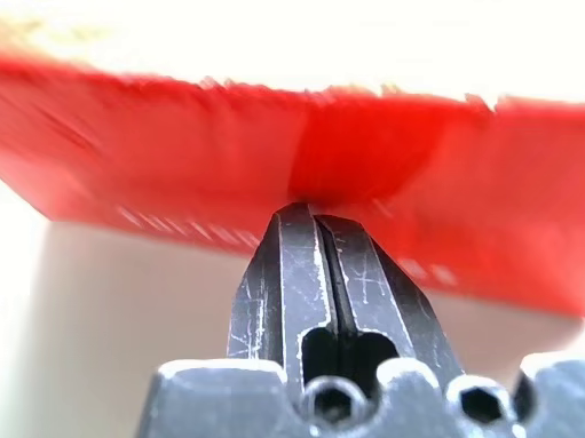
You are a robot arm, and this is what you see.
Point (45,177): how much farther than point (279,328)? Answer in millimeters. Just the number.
64

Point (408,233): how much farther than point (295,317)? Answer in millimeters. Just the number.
40

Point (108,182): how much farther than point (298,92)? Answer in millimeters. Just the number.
44

